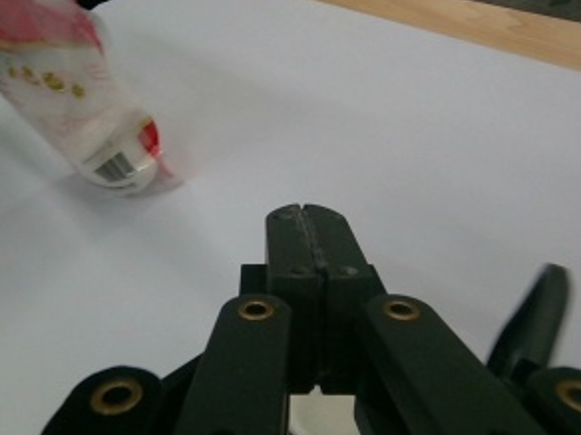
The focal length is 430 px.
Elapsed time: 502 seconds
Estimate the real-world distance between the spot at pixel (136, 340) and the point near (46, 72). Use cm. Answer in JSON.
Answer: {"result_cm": 18.0}
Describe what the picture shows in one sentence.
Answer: A black robotic gripper with closed jaws extends over a white surface, with a pink and white plastic-wrapped item at the upper left.
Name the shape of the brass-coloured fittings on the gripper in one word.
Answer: Round
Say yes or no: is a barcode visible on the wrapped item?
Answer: Yes, it is.
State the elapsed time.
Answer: 502 seconds
